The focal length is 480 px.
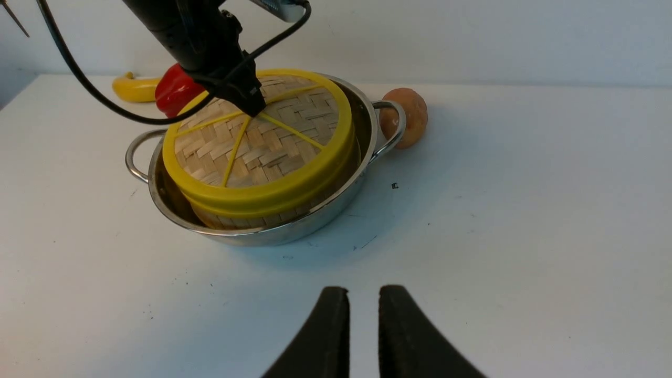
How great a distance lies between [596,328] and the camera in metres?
0.427

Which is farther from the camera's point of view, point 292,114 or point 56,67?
point 56,67

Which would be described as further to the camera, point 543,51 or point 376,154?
point 543,51

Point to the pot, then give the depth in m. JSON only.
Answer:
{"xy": [294, 228], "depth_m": 0.498}

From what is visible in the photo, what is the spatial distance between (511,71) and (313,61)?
0.956ft

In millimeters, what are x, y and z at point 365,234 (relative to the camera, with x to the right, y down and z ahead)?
(22, 42, 539)

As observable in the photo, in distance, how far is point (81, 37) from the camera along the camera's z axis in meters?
0.836

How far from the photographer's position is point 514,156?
1.882 ft

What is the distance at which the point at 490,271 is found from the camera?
0.482m

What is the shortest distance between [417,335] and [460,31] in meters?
0.607

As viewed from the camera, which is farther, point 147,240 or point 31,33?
point 31,33

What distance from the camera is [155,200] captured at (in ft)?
1.714

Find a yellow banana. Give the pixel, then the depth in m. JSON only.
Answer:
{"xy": [134, 87], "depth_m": 0.783}

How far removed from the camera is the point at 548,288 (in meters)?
0.459

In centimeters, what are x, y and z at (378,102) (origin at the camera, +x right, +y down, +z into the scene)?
(3.9, -11.4, 57.1)

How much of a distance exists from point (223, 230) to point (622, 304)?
38.6 cm

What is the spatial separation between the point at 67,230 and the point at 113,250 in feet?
0.300

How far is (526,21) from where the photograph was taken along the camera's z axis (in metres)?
0.592

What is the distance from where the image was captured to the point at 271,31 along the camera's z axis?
720 millimetres
